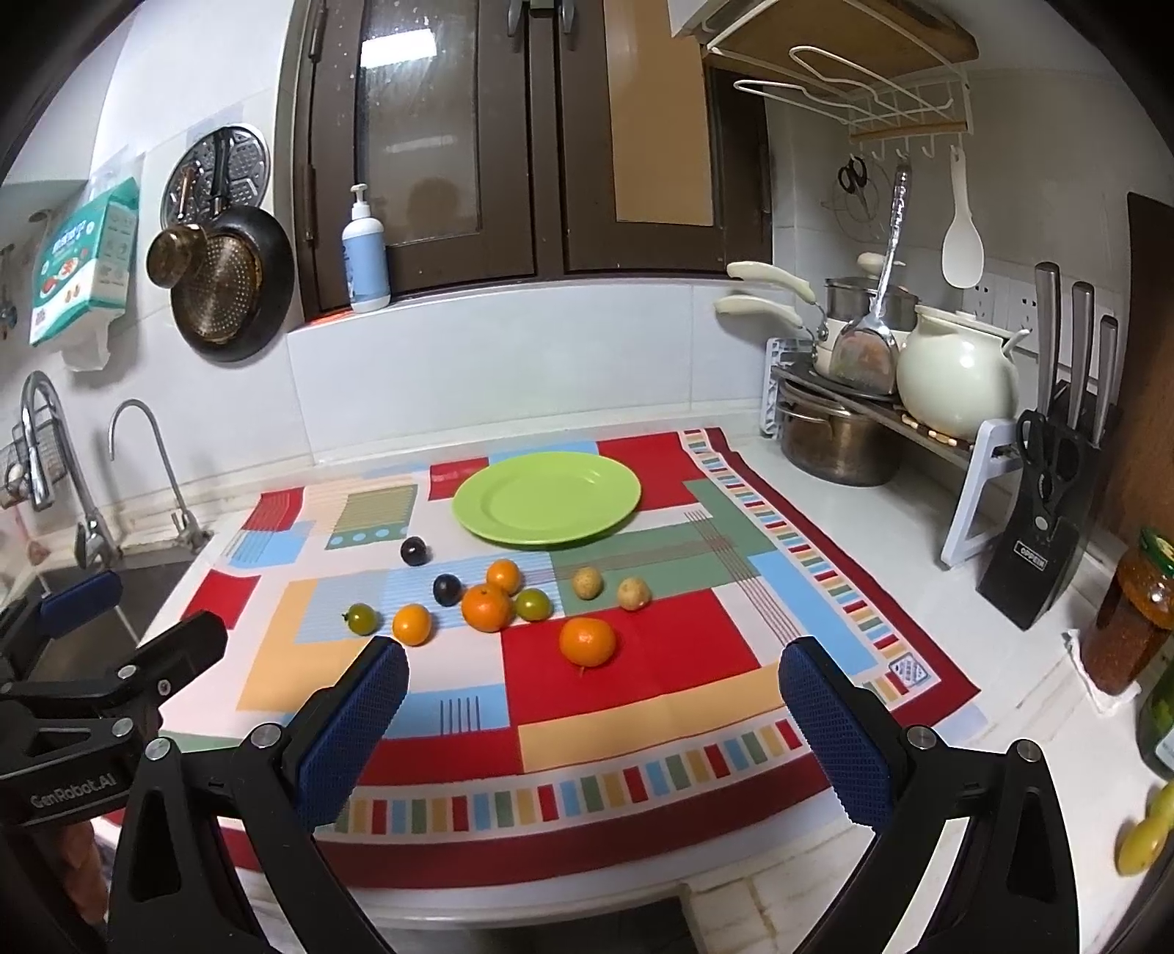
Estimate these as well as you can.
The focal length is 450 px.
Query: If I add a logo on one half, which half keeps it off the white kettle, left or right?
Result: left
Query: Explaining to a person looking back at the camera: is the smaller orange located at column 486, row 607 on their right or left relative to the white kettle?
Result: right
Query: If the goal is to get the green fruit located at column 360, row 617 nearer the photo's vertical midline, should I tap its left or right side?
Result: left
